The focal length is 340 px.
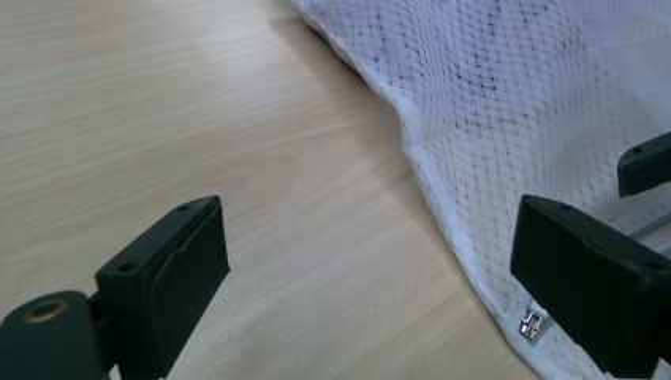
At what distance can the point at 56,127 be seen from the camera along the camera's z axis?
0.186 metres

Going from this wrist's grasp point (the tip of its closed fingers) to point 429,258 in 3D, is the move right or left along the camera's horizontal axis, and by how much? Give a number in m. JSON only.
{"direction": "right", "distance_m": 0.039}

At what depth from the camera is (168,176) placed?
0.596 feet

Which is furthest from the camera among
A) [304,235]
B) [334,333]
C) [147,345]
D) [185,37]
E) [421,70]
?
[185,37]

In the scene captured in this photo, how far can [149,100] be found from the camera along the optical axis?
0.670 ft

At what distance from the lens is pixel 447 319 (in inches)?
6.44

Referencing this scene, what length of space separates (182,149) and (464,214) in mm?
160

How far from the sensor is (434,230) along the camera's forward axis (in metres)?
0.187

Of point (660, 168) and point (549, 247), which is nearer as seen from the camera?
point (549, 247)

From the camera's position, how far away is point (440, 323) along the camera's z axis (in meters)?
0.162

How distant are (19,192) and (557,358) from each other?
269 mm

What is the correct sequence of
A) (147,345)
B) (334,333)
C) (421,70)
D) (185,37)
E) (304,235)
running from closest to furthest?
(147,345), (334,333), (304,235), (421,70), (185,37)

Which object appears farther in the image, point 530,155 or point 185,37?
point 185,37

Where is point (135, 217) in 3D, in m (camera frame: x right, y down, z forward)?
(-0.099, 0.013, 0.168)

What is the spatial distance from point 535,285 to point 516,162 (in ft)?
0.438

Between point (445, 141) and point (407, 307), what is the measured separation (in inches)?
3.87

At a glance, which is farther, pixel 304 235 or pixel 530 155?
pixel 530 155

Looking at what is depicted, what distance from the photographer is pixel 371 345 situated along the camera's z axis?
0.153 m

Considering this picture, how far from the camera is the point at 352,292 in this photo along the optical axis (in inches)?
6.45

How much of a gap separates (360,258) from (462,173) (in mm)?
79

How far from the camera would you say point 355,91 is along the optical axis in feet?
0.765

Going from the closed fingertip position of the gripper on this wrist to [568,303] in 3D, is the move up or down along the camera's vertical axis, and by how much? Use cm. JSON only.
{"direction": "down", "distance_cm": 1.9}

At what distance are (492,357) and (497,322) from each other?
0.053 feet

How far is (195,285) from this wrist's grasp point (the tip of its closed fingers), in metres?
0.056

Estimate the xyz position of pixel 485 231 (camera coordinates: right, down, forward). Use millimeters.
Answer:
(82, 23, 188)

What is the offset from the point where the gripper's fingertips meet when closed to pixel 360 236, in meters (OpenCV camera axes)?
(0.003, 0.017, 0.065)

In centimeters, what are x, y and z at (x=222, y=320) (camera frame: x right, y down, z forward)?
(-5.0, 5.7, 15.0)
